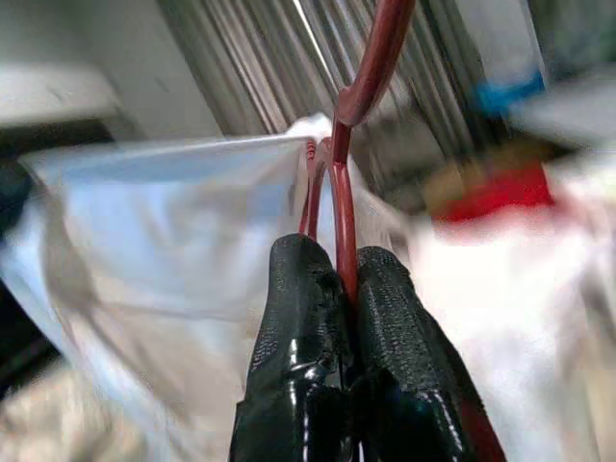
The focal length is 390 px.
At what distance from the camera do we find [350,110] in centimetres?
7.7

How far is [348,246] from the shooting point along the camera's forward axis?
8.5 cm

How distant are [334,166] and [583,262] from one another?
1.167ft

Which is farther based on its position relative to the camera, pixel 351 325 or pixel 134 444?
pixel 134 444

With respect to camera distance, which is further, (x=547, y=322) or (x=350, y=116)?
(x=547, y=322)

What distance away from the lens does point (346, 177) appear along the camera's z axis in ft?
0.304

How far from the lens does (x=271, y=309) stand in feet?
0.232

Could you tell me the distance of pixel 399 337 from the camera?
6.3cm

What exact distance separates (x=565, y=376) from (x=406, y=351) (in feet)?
0.957

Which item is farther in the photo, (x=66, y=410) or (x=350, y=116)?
(x=66, y=410)

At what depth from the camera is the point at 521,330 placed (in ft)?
0.990

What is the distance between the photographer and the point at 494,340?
298 mm

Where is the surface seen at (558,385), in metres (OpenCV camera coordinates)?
(0.177, 0.111, 0.273)

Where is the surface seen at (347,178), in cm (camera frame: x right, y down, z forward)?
(0.9, -1.2, 9.3)

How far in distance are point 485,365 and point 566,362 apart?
65 millimetres

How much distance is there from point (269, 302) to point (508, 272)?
0.331 m

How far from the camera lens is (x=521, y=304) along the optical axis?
1.027ft
